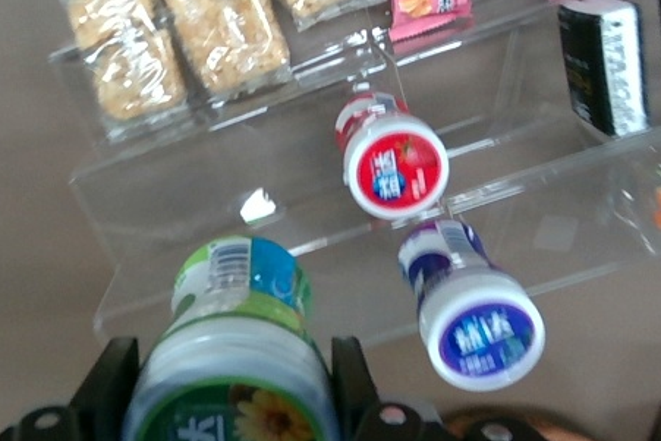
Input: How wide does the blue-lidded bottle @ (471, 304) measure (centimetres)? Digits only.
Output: 5.0
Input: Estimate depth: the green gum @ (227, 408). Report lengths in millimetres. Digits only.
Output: 132
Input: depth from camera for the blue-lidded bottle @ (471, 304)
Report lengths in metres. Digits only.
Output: 0.258
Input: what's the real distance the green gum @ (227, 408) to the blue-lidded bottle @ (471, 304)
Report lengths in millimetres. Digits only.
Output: 161
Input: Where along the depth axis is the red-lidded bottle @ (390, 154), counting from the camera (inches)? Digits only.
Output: 11.8
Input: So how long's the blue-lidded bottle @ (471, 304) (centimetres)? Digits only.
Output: 9.5
